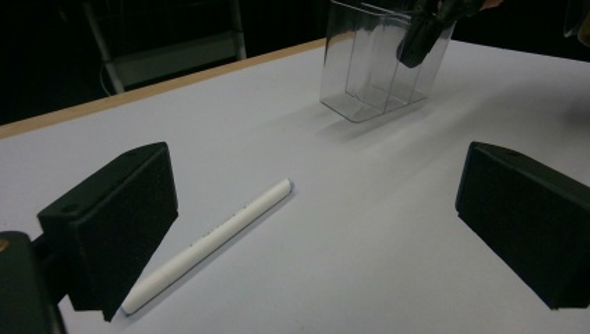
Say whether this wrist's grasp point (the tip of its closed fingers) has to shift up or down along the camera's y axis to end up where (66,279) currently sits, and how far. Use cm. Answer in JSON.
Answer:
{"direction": "down", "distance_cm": 2.6}

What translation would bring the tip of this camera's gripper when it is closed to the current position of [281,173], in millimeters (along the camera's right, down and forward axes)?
(-17, 10, 177)

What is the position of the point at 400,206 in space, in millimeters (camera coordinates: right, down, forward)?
(85, 32, 243)

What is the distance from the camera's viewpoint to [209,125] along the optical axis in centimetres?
36.6

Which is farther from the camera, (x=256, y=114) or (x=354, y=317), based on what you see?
(x=256, y=114)

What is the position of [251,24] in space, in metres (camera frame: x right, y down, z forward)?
(-0.351, -1.140, 2.402)

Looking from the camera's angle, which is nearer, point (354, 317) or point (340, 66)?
point (354, 317)

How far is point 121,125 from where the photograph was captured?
0.375 meters

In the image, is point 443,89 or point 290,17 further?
point 290,17

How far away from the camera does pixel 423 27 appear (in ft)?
0.919

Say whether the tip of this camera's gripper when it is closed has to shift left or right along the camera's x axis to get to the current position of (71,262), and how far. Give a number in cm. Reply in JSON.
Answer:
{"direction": "left", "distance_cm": 4.7}

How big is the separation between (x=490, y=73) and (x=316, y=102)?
0.286 meters

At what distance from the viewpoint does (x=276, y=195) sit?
24.6cm

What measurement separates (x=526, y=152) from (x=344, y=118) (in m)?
0.188

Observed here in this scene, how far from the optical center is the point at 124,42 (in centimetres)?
154.8

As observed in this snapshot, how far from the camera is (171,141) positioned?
1.114 feet

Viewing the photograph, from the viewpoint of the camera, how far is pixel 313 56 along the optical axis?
1.846 ft

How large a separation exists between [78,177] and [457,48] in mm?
643

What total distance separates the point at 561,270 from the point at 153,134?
14.64 inches

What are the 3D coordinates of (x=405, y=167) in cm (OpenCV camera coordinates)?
(10.4, 0.0, 28.4)

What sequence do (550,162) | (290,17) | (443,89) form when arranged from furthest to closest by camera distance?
(290,17), (443,89), (550,162)

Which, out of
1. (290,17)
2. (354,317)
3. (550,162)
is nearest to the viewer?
(354,317)

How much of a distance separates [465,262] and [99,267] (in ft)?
0.694

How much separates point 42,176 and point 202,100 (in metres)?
0.202

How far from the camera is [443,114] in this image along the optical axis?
1.191 feet

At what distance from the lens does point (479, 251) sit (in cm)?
20.7

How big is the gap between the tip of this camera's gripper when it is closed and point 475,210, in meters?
0.054
